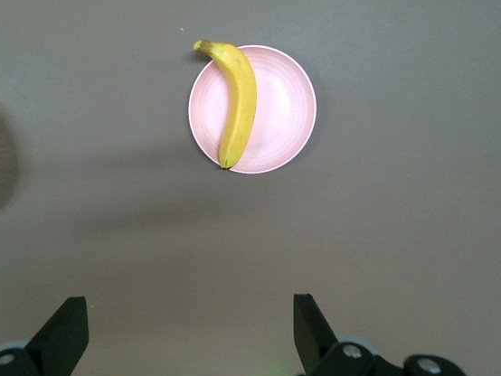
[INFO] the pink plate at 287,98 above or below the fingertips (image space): above
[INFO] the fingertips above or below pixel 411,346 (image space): above
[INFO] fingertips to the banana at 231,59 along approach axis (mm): 369
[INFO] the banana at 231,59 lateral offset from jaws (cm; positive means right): 3.9
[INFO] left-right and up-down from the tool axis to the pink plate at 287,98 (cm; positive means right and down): 12.9, -13.1
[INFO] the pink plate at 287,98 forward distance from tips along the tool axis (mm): 401
